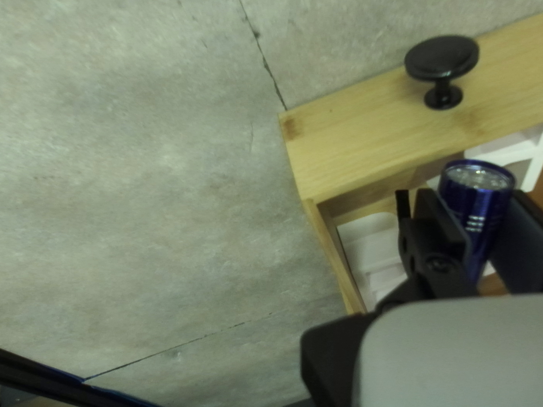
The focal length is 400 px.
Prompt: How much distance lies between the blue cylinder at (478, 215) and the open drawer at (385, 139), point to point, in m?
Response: 0.052

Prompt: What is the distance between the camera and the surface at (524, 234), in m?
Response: 0.128

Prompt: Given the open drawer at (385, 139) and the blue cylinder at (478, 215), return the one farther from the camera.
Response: open drawer

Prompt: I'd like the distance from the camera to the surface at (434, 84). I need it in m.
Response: 0.189

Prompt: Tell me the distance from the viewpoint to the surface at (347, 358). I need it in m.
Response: 0.094

